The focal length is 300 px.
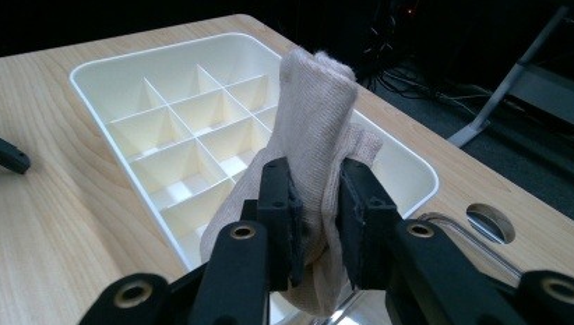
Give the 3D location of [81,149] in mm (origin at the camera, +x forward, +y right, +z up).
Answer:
(312, -212, 13)

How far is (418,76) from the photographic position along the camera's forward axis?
6.368 ft

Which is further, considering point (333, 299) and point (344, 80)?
point (333, 299)

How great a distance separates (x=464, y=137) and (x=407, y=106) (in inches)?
14.04

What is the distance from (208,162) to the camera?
272mm

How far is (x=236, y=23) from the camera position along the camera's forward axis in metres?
0.571

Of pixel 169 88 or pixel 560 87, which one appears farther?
pixel 560 87

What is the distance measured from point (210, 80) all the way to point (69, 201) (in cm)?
18.4

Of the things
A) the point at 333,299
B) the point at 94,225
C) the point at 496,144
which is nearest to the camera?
the point at 333,299

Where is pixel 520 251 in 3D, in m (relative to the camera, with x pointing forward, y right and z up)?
(0.292, 0.226, -0.087)

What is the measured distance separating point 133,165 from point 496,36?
78.52 inches

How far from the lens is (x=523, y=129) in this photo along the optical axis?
1610 millimetres

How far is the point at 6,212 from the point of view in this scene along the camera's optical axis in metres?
0.254

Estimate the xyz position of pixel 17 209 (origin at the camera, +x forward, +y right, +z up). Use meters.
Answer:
(0.258, -0.230, -0.041)

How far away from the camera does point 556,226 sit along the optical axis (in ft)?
1.050

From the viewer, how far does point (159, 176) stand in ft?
0.905

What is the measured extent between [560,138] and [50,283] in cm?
210.5

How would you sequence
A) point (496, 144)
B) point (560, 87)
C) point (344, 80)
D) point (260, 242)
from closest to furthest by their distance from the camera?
1. point (260, 242)
2. point (344, 80)
3. point (560, 87)
4. point (496, 144)

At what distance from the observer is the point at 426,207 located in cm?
31.6

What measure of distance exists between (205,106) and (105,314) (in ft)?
0.980

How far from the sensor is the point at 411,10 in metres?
1.828

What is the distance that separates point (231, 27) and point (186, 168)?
1.209 ft

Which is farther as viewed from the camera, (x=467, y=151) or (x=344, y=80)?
(x=467, y=151)
